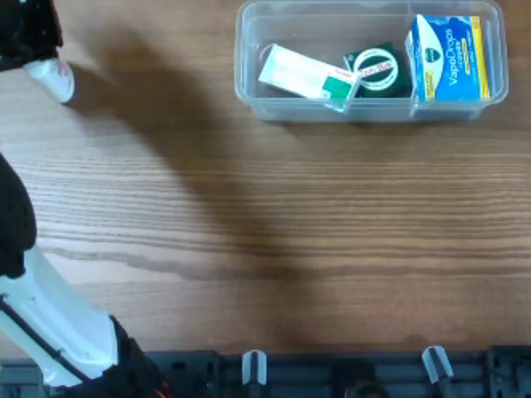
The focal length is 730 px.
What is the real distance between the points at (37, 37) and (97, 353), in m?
0.339
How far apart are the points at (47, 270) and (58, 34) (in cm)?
28.7
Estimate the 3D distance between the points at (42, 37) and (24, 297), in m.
0.327
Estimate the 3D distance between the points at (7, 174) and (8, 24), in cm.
26.8
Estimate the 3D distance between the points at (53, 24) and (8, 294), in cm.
34.0
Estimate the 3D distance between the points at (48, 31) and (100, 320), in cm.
31.1
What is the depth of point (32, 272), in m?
0.556
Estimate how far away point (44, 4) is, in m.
0.793
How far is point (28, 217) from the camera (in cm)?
52.8
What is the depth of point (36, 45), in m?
0.781
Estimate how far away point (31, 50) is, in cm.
78.0
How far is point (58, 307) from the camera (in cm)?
59.9
